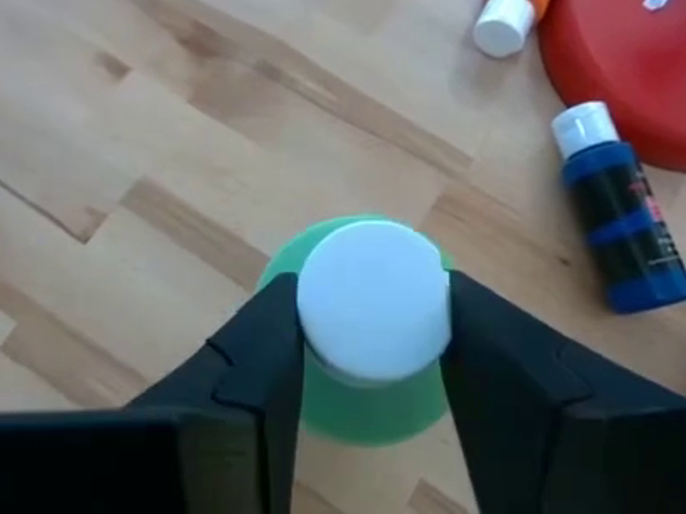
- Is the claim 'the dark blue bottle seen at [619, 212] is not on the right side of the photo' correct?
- no
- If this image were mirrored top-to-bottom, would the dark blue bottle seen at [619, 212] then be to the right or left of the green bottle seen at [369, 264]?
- right
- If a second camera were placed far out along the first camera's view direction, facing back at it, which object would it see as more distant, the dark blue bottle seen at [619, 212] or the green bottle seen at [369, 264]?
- the green bottle
